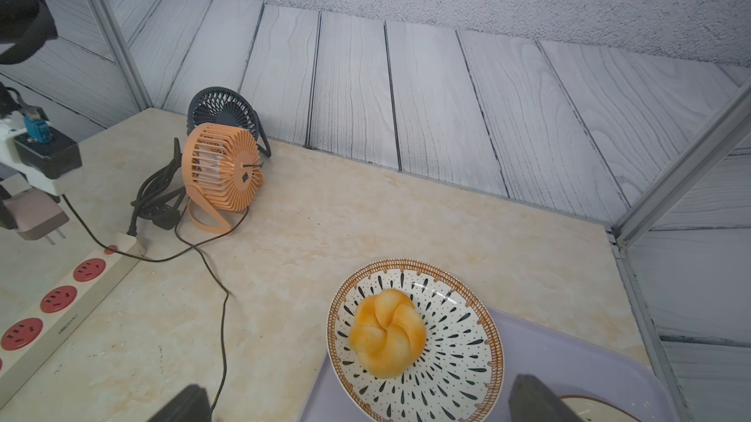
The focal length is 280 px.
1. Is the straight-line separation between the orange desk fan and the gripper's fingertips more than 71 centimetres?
No
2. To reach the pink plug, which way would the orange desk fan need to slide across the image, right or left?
Left
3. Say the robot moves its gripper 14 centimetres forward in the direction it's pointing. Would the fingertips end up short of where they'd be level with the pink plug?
Yes
